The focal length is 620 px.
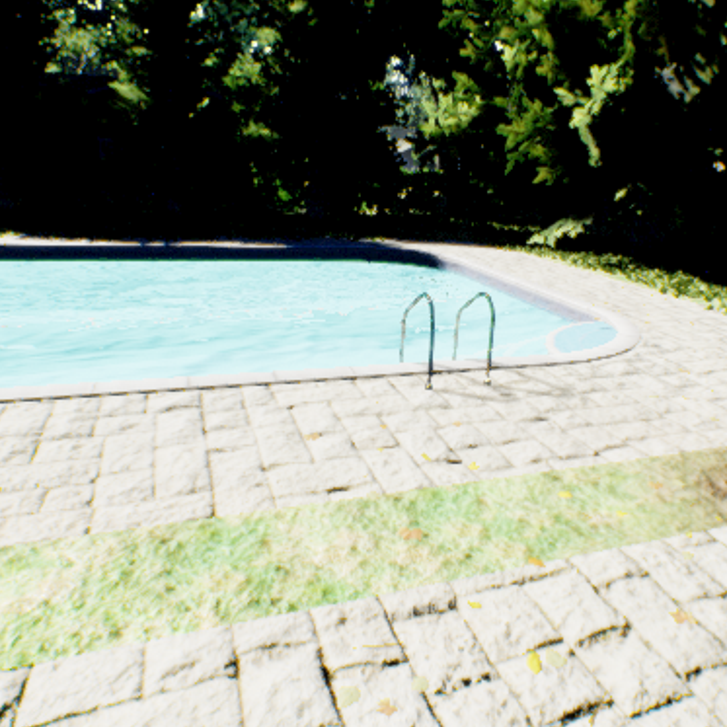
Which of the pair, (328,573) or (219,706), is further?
(328,573)

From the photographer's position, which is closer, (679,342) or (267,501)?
(267,501)

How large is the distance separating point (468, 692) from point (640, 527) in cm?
190

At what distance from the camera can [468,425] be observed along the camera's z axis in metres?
5.57

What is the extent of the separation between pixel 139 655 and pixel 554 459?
3.27 metres

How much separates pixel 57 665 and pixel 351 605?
1.34m

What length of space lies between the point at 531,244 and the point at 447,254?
12.6 feet

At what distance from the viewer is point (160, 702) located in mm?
2775

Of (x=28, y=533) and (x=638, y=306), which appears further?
(x=638, y=306)

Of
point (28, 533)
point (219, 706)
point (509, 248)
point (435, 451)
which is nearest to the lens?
point (219, 706)

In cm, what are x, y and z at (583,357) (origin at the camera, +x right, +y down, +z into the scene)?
(275, -9, 755)

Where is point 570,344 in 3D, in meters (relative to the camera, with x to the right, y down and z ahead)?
(2.95, -0.30, 8.63)

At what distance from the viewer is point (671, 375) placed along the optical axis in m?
7.13

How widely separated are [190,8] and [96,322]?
12284 mm

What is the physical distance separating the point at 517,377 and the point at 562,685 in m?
4.34

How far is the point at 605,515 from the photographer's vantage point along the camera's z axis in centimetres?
420

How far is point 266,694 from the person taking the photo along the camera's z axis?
9.20 feet

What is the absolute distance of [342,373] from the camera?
6.72 meters

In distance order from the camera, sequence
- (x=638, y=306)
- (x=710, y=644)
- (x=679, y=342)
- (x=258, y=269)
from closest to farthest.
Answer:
(x=710, y=644)
(x=679, y=342)
(x=638, y=306)
(x=258, y=269)

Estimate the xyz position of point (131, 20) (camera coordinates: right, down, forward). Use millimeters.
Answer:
(-7538, -11320, 20546)

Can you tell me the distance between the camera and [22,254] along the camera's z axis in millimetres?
14557

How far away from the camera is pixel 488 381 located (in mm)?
6606

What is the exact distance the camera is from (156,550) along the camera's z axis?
379 cm
